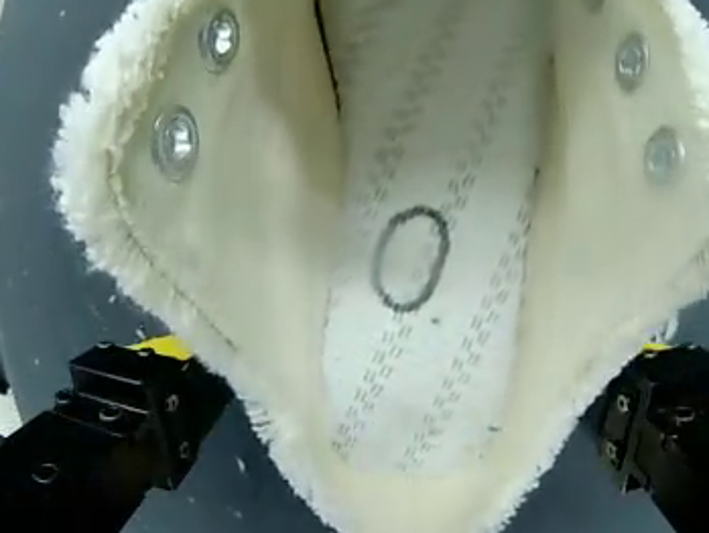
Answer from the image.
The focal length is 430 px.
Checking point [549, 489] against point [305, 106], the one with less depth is point [305, 106].
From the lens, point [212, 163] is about 6.7cm away.
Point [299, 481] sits 10.3cm from the camera.
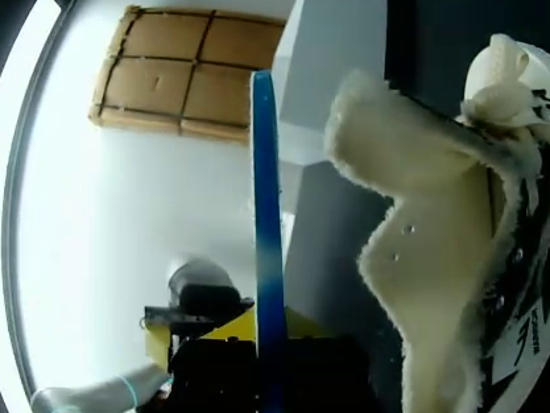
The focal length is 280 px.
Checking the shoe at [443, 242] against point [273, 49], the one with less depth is the shoe at [443, 242].
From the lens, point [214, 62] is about 137.7cm away.
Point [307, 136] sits 39.1cm from the camera.
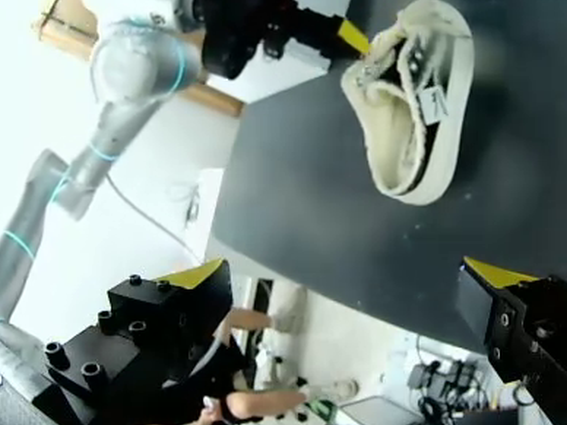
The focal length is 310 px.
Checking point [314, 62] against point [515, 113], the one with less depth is point [515, 113].
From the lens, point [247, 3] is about 23.9cm away.
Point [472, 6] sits 27.2cm from the camera.
